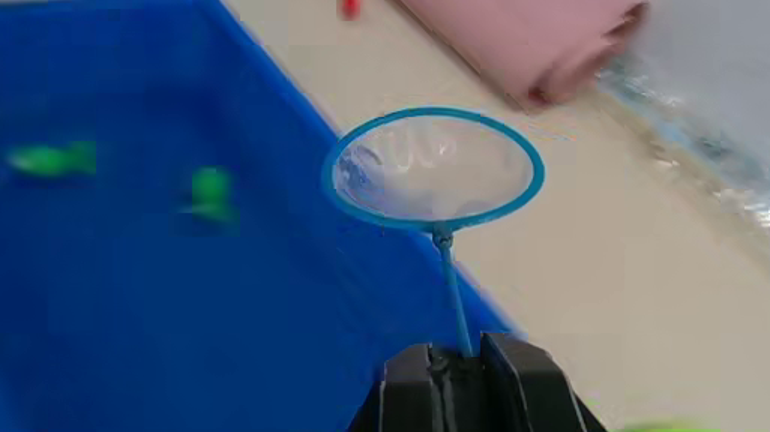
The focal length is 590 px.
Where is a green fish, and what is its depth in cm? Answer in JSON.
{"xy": [210, 204], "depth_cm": 31.2}
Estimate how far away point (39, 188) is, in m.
0.29
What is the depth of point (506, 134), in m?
0.21
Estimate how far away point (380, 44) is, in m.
0.51
